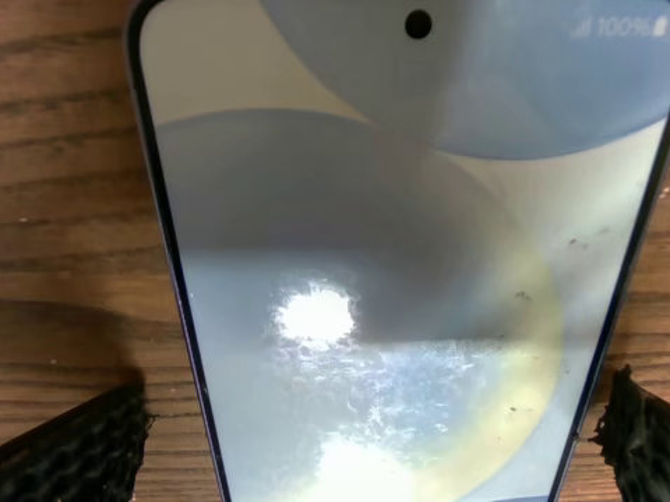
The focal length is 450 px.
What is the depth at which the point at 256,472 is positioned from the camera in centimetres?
9.8

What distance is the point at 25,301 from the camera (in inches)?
3.40

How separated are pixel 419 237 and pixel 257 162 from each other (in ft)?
0.090

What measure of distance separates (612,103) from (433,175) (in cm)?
2.6

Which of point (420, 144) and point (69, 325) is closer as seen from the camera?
point (420, 144)

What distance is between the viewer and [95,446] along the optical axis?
79 millimetres

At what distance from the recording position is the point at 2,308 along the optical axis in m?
0.087

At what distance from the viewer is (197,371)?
86 mm

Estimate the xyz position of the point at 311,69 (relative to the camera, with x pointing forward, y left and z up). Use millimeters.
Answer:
(61, 3, 24)

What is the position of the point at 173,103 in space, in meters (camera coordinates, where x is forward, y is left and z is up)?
(0.063, 0.022, 0.020)

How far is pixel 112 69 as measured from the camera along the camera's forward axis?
6.7 centimetres

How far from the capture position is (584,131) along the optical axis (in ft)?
0.204

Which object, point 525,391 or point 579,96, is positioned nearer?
point 579,96

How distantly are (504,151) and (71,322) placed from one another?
3.27 inches

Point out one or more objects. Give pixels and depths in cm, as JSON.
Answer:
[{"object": "phone", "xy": [373, 279], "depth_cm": 7.5}]

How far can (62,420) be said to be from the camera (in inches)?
2.93

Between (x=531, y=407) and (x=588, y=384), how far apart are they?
0.039ft
